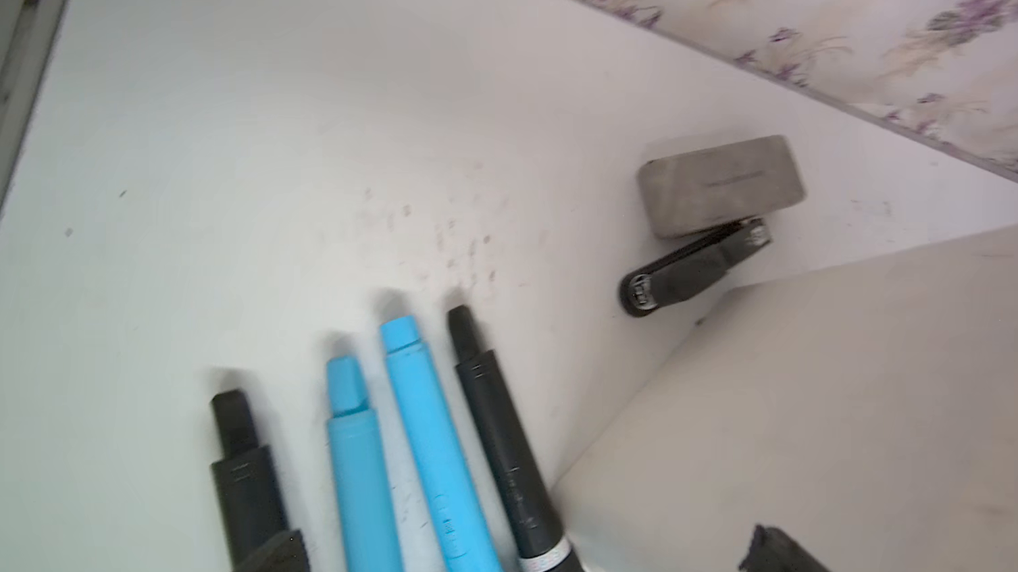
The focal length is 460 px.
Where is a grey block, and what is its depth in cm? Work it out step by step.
Position in the image: (725, 183)
Edge pixels: (711, 148), (730, 221)
Size in the image = √((730 - 711)² + (221 - 148)²) = 75 px
Physical size ≈ 6.4 cm
Depth = focal length × physical size / size in the image = 460 × 6.4 / 75 = 39.3 cm
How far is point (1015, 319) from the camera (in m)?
0.193
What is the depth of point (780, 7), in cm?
44.3
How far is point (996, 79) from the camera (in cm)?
51.1
